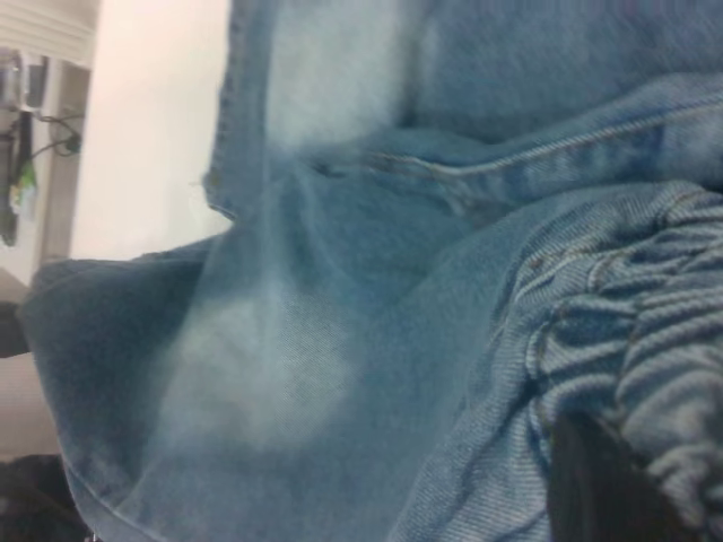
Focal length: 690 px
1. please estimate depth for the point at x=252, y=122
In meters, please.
0.495 meters.
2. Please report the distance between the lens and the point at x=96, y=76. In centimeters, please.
86.3 centimeters.
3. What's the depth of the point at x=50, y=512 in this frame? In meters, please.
2.624 meters.
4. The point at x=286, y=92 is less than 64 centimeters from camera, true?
Yes.
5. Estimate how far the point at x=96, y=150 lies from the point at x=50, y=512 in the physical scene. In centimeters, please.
223.3 centimeters.
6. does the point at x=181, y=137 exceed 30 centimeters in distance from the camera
Yes.
